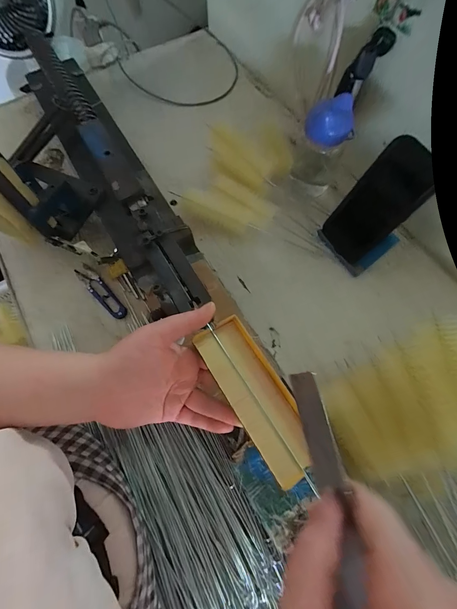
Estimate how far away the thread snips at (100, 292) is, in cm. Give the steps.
Edge pixels: (82, 266), (126, 317)
True span ≈ 10.3 cm
Span in pixels = √((126 - 82)² + (317 - 266)²) = 67 px
Focal length ≈ 270 px
Depth = focal length · true span / span in pixels = 270 · 10.3 / 67 = 41.5 cm
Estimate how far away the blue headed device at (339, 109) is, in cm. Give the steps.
Edge pixels: (396, 34), (308, 140)
True span ≈ 18.4 cm
Span in pixels = √((396 - 308)² + (140 - 34)²) = 138 px
Depth = focal length · true span / span in pixels = 270 · 18.4 / 138 = 36.0 cm
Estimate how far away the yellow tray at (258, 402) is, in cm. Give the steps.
Edge pixels: (215, 325), (306, 474)
True span ≈ 15.2 cm
Span in pixels = √((306 - 215)² + (474 - 325)²) = 175 px
Depth = focal length · true span / span in pixels = 270 · 15.2 / 175 = 23.5 cm
